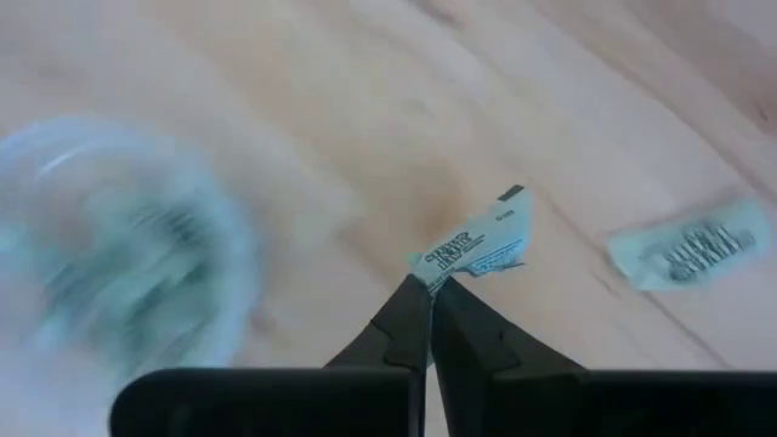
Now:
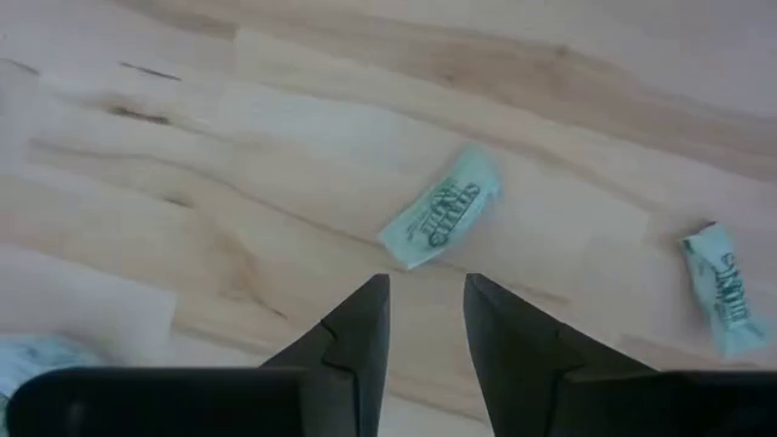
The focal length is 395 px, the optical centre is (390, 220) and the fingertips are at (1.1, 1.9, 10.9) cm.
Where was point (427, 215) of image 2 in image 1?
[678, 244]
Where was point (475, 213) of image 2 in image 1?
[734, 261]
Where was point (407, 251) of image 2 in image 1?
[637, 270]
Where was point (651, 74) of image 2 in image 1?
out of view
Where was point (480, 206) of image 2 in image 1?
[742, 257]
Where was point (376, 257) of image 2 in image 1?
[593, 260]
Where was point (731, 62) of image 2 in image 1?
out of view
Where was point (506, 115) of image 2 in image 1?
out of view
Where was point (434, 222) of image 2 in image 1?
[684, 254]
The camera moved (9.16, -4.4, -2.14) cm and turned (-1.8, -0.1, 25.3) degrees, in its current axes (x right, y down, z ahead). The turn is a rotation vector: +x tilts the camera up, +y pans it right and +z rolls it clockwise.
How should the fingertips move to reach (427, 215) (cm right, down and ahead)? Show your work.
Match in image 1: (678, 244)
Lens distortion: small
Without the rotation = (678, 244) rotated by (1.8, 0.1, -25.3) degrees = (660, 106)
Parallax in x = 660 - 427 = 233 px
Pixels from centre = 660 - 390 = 270 px
Depth = (focal length * move right - pixels from centre * move ahead) / parallax = (395 * 9.16 - 270 * (-2.14)) / 233 = (3618.2 - (-577.8)) / 233 = 4196 / 233 = 18.0 cm
Right of the camera = (x - centre x) * depth / focal length = (427 - 390) * 18.0 / 395 = 1.7 cm
Down from the camera = (y - centre y) * depth / focal length = (215 - 220) * 18.0 / 395 = -0.2 cm
Offset = (right, down, depth) - fingertips = (1.7, -0.2, 18.0) - (1.1, 1.9, 10.9) = (0.6, -2.1, 7.1) cm
Would closing now pinch that exact spot? no
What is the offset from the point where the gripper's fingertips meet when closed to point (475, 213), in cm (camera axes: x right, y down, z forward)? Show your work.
Match in image 1: (734, 261)
Lens distortion: small
Without the rotation = (734, 261) rotated by (1.8, 0.1, -25.3) degrees = (718, 97)
Parallax in x = 718 - 475 = 243 px
Pixels from centre = 718 - 390 = 328 px
Depth = (focal length * move right - pixels from centre * move ahead) / parallax = (395 * 9.16 - 328 * (-2.14)) / 243 = (3618.2 - (-701.92)) / 243 = 4320.12 / 243 = 17.8 cm
Right of the camera = (x - centre x) * depth / focal length = (475 - 390) * 17.8 / 395 = 3.8 cm
Down from the camera = (y - centre y) * depth / focal length = (213 - 220) * 17.8 / 395 = -0.3 cm
Offset = (right, down, depth) - fingertips = (3.8, -0.3, 17.8) - (1.1, 1.9, 10.9) = (2.7, -2.2, 6.9) cm
Would closing now pinch that exact spot? no
